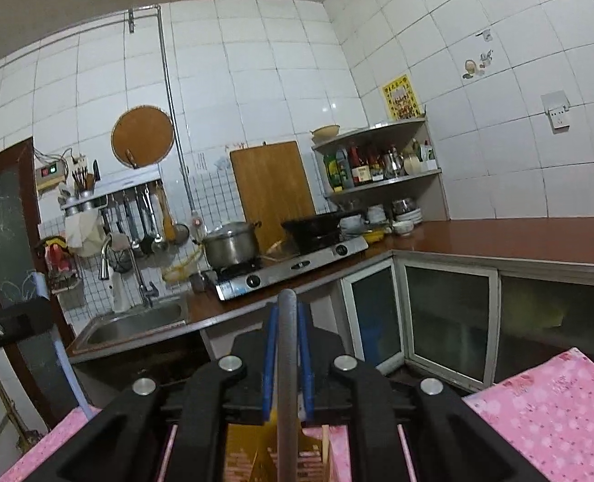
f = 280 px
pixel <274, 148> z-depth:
5.3 feet
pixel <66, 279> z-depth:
3.4 feet
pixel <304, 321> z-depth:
0.4 feet
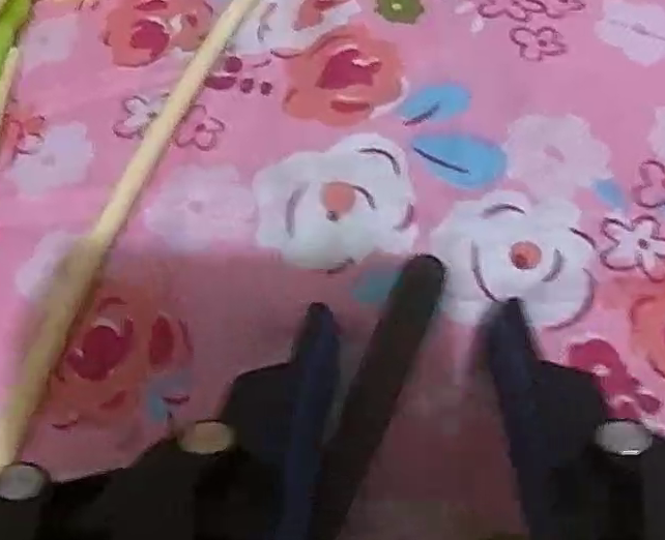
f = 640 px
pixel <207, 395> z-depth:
0.4 feet
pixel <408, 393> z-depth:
0.4 feet
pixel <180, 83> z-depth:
0.5 feet
